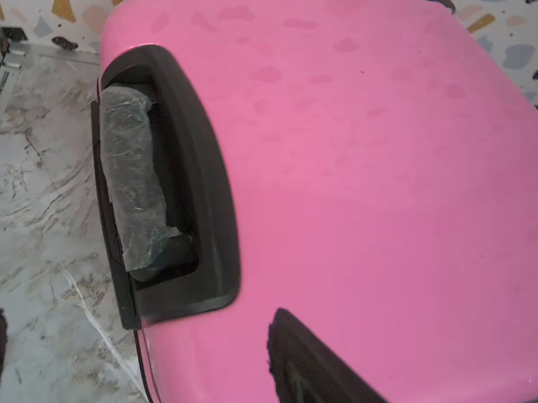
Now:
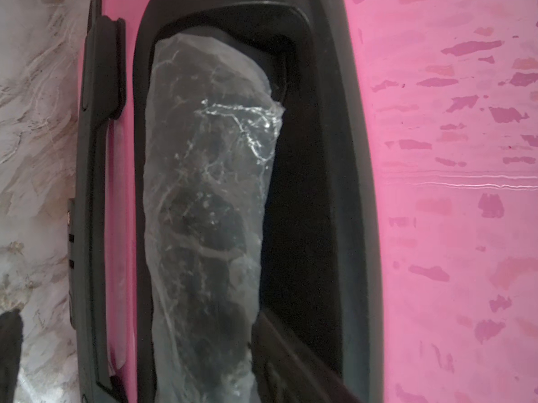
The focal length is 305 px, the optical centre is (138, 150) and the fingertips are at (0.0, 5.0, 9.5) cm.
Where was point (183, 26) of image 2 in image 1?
[108, 88]
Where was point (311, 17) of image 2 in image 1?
[149, 62]
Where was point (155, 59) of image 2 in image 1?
[100, 104]
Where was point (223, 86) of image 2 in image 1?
[114, 99]
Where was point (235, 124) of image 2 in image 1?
[125, 110]
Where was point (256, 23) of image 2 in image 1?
[134, 75]
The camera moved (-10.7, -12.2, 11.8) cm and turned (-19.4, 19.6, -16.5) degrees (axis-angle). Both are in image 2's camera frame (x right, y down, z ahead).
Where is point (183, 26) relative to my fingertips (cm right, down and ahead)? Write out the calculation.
Same point in image 1: (108, 88)
Lens distortion: small
Without the rotation = (108, 88) rotated by (19.4, -19.6, 16.5) degrees = (23, -70)
Disparity in x = 23 - 183 = -160 px
Pixels from centre = 23 - 138 = -115 px
Depth = (focal length · move right - pixels from centre · move ahead) / disparity = (305 · (-10.7) - (-115) · 11.8) / (-160) = (-3263.5 - (-1357)) / (-160) = -1906.5 / (-160) = 11.9 cm
Right of the camera ≈ 1.8 cm
Down from the camera ≈ -4.6 cm
Offset = (right, down, depth) - fingertips = (1.8, -4.6, 11.9) - (0.0, 5.0, 9.5) = (1.8, -9.6, 2.4) cm
Between the fingers? no
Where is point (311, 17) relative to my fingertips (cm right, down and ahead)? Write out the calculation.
Same point in image 1: (149, 62)
Lens distortion: small
Without the rotation = (149, 62) rotated by (19.4, -19.6, 16.5) degrees = (83, -81)
Disparity in x = 83 - 311 = -228 px
Pixels from centre = 83 - 138 = -55 px
Depth = (focal length · move right - pixels from centre · move ahead) / disparity = (305 · (-10.7) - (-55) · 11.8) / (-228) = (-3263.5 - (-649)) / (-228) = -2614.5 / (-228) = 11.5 cm
Right of the camera ≈ 6.6 cm
Down from the camera ≈ -4.7 cm
Offset = (right, down, depth) - fingertips = (6.6, -4.7, 11.5) - (0.0, 5.0, 9.5) = (6.6, -9.7, 2.0) cm
Between the fingers? no
